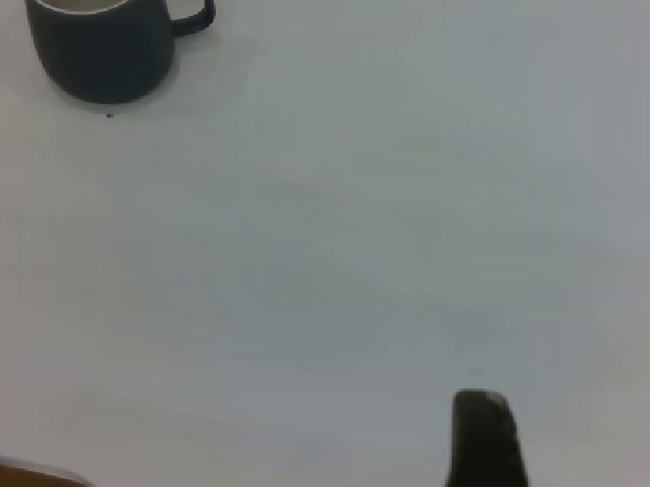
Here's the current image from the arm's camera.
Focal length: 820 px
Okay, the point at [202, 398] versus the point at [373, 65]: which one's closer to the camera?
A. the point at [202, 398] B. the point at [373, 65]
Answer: A. the point at [202, 398]
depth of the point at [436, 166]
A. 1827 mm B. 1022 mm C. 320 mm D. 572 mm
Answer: D. 572 mm
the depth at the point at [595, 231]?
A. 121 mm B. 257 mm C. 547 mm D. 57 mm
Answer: C. 547 mm
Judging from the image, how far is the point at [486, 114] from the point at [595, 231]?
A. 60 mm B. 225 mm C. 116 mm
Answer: C. 116 mm
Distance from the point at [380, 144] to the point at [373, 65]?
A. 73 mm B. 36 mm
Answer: A. 73 mm
